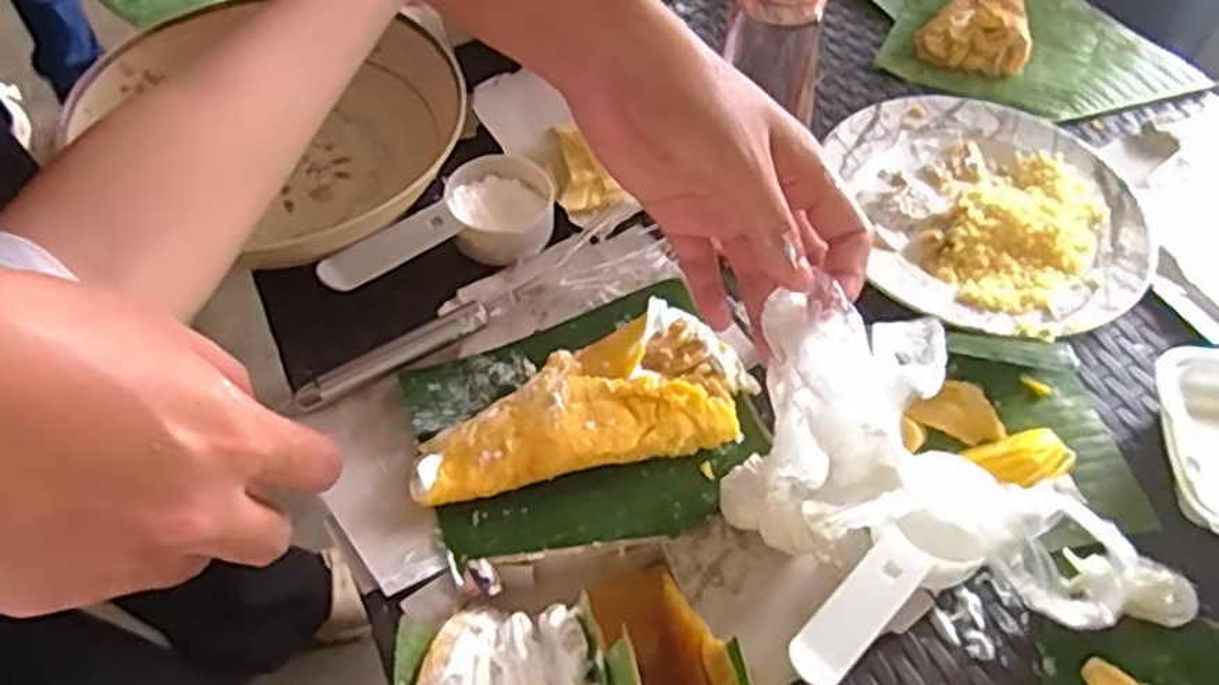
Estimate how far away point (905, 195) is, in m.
0.587
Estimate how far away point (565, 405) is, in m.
0.473
